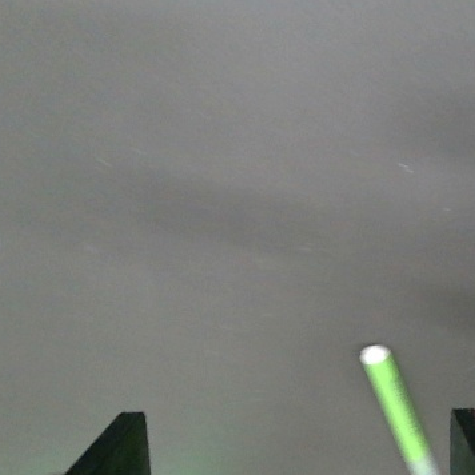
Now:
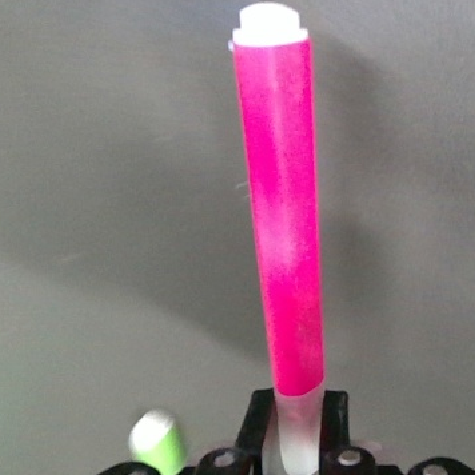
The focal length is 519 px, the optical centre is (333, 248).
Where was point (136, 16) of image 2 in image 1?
[337, 89]
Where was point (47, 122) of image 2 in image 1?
[293, 161]
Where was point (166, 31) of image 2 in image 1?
[353, 91]
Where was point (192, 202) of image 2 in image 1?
[381, 182]
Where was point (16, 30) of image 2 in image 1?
[274, 117]
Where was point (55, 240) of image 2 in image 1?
[303, 233]
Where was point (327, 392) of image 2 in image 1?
on the gripper
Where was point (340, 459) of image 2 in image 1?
on the gripper
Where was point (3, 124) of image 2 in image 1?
[269, 171]
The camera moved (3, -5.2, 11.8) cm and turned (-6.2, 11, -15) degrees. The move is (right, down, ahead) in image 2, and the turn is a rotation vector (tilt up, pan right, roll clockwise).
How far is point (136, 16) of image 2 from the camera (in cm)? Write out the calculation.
Same point in image 1: (337, 89)
Lens distortion: small
Without the rotation = (337, 89) rotated by (6.2, -11, 15) degrees = (287, 17)
Disparity in x = 287 - 136 = 151 px
Pixels from centre = 287 - 333 = -46 px
Depth = (focal length · move right - pixels from centre · move ahead) / disparity = (519 · 3 - (-46) · 11.8) / 151 = (1557 - (-542.8)) / 151 = 2099.8 / 151 = 13.9 cm
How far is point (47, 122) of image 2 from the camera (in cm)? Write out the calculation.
Same point in image 1: (293, 161)
Lens distortion: small
Without the rotation = (293, 161) rotated by (6.2, -11, 15) degrees = (222, 78)
Disparity in x = 222 - 47 = 175 px
Pixels from centre = 222 - 333 = -111 px
Depth = (focal length · move right - pixels from centre · move ahead) / disparity = (519 · 3 - (-111) · 11.8) / 175 = (1557 - (-1309.8)) / 175 = 2866.8 / 175 = 16.4 cm
